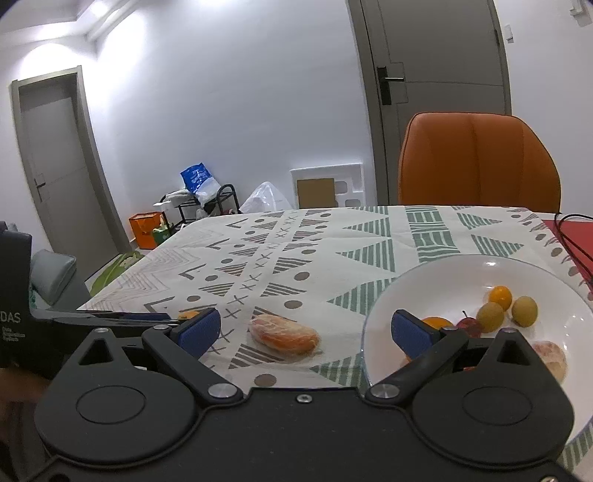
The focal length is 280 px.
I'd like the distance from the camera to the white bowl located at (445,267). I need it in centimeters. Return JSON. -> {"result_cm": 24.0}
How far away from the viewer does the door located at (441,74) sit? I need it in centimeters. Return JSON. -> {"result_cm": 120.7}
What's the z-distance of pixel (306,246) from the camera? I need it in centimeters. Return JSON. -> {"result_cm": 38.8}
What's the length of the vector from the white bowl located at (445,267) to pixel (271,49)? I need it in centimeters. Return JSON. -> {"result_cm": 175.0}
